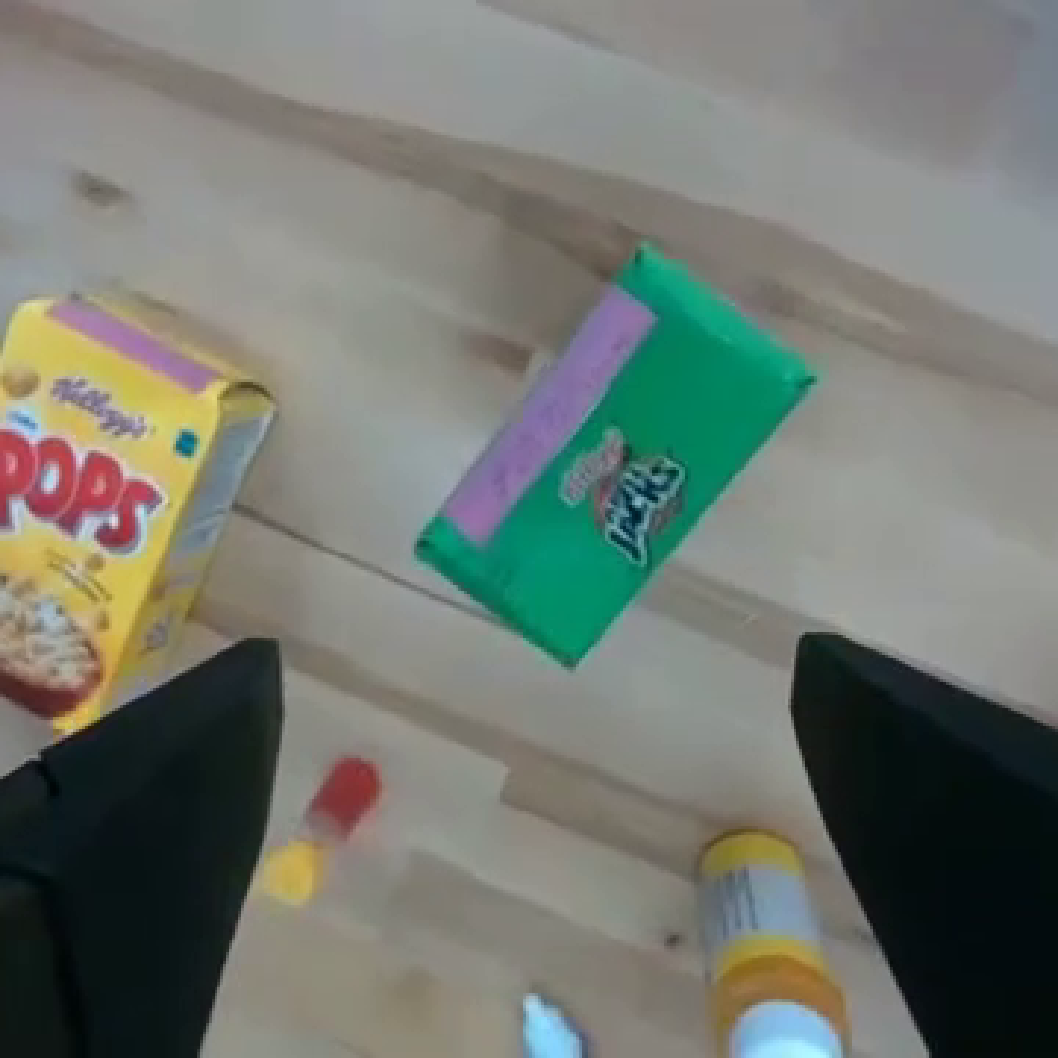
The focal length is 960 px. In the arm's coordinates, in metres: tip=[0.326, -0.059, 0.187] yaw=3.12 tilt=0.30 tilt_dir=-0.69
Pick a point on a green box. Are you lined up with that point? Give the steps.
Green box: at (615, 454)
Going straight down, the gripper lands at: (621, 559)
Offset right in the picture ≈ -0.001 m
Offset up in the picture ≈ 0.020 m
Picture right, in the arm's axes = (cos(yaw), sin(yaw)) = (cos(3.12), sin(3.12)) = (-1.000, 0.022)
Picture up, in the arm's axes = (-sin(yaw), cos(yaw)) = (-0.022, -1.000)
Move = offset right * picture right + offset up * picture up = -0.001 * (-1.000, 0.022) + 0.020 * (-0.022, -1.000) = (0.001, -0.020) m
Goal = tip + move = (0.326, -0.059) + (0.001, -0.020) = (0.327, -0.079) m
Distance to move = sqrt(0.001^2 + (-0.020)^2) = 0.02002 m
Lined up (within 0.02 m)? 0.02002 >= 0.02, so no
